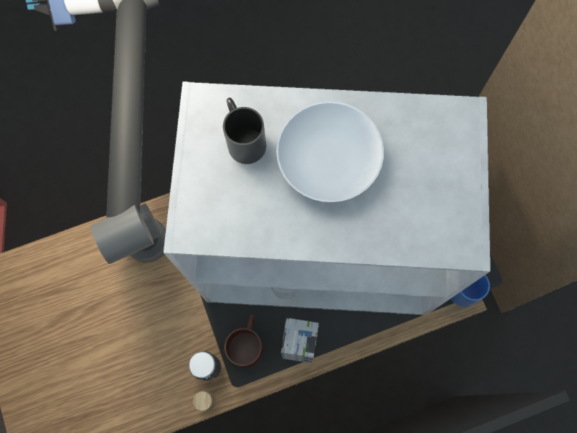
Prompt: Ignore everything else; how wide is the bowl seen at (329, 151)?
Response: 0.17 m

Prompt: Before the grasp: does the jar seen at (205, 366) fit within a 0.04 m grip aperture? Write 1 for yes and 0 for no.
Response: 0

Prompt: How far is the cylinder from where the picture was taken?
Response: 1.47 m

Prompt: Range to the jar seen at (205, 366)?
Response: 1.47 m

